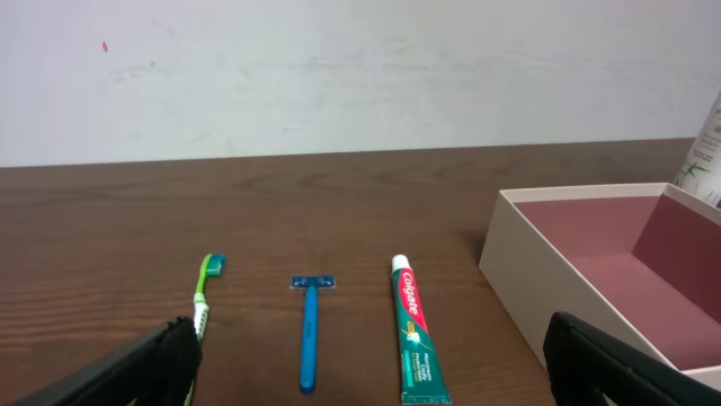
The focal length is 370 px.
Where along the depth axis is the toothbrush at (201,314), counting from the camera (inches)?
Roughly 12 in.
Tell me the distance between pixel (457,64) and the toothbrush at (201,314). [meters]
Roughly 0.51 m.
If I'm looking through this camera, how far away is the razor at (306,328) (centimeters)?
Roughly 29 cm.
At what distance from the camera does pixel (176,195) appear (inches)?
Roughly 19 in.
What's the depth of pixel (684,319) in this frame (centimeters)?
Roughly 33 cm.
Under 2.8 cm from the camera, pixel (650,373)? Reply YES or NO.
NO.
